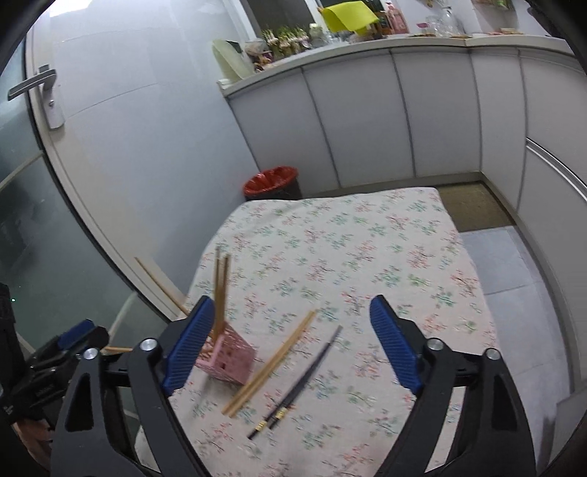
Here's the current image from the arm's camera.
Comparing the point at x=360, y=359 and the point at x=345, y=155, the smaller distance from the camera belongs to the point at x=360, y=359.
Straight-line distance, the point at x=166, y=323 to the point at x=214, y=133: 77.1 cm.
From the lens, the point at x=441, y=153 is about 86.9 cm away.
